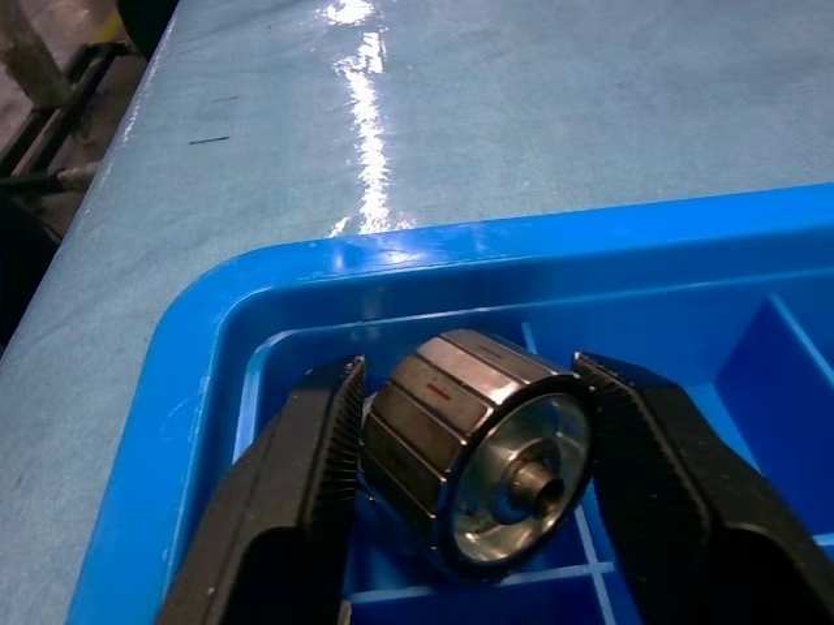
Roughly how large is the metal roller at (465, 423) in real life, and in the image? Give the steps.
Actual size ≈ 4.2 cm
Endpoints: (405, 359), (560, 524)
Apparent size = √((560 - 405)² + (524 - 359)²) = 226 px
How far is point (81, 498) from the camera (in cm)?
13.1
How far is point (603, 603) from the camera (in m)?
0.082
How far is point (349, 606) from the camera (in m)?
0.085
